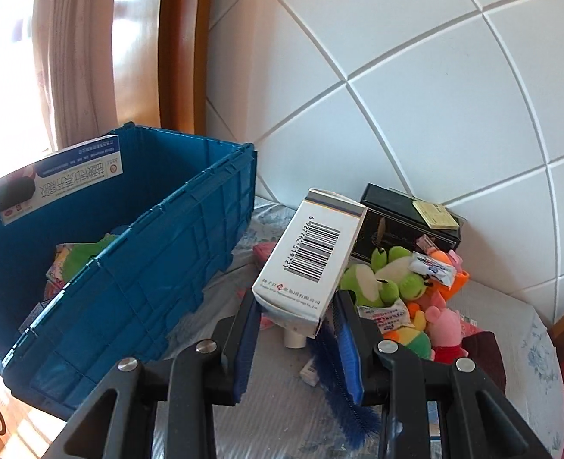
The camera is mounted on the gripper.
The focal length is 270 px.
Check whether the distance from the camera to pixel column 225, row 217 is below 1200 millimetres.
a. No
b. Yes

b

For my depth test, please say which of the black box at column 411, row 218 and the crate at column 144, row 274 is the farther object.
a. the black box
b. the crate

a

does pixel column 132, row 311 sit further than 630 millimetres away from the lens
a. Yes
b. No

b

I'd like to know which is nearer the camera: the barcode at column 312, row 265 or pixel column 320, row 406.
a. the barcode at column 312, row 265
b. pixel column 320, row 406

a

